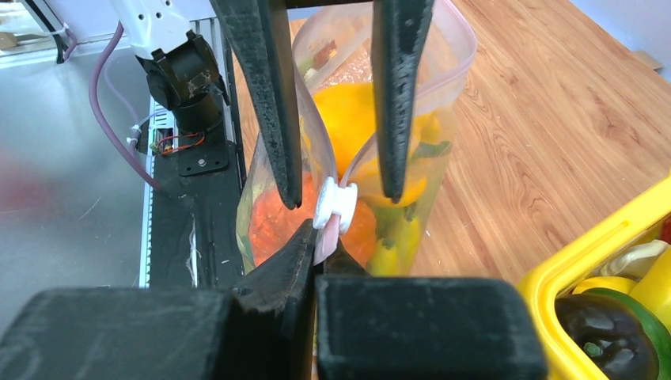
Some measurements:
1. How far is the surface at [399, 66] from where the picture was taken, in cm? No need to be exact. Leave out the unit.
8
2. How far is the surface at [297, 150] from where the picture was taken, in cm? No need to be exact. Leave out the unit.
10
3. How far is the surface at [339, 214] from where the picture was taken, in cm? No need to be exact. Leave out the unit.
10
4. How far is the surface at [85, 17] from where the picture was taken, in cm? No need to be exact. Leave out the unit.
64
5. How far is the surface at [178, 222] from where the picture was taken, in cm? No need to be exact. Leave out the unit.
44
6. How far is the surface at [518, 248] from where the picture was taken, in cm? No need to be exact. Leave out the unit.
41
